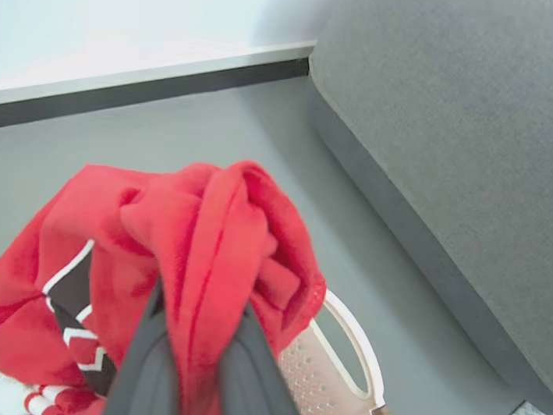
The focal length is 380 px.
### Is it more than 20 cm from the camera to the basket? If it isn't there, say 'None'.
yes

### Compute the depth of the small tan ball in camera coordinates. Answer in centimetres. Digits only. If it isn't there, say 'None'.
None

